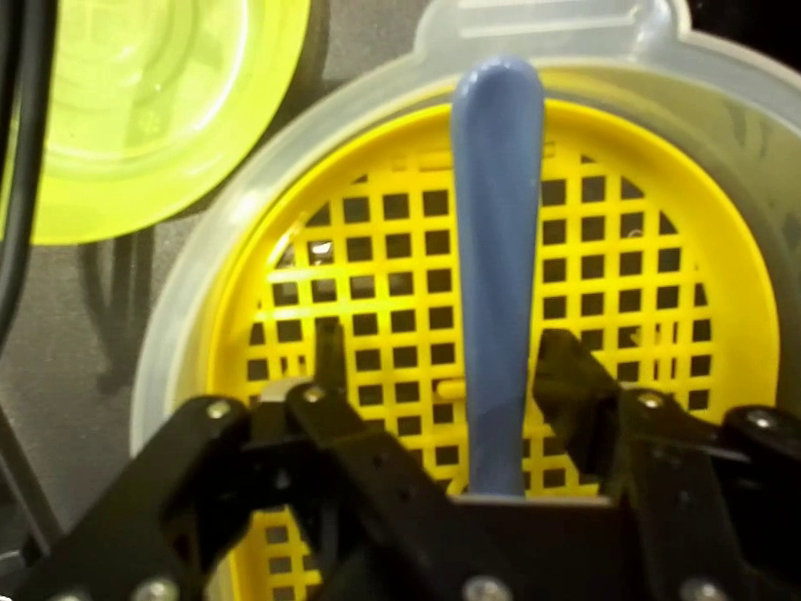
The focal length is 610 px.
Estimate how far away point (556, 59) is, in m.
0.11
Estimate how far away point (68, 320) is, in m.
0.20
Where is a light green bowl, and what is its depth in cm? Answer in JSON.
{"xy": [219, 159], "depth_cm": 15.1}
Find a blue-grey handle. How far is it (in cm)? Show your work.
Location: (496, 251)
Edges: (460, 276), (533, 278)
Size in the image = sqrt((533 - 460)^2 + (278 - 276)^2) = 73 px
Physical size ≈ 1.6 cm
Distance = focal length * physical size / size in the image = 610 * 1.6 / 73 = 13.4 cm
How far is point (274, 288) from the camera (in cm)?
17.1
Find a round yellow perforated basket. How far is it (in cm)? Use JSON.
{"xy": [741, 251], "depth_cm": 16.2}
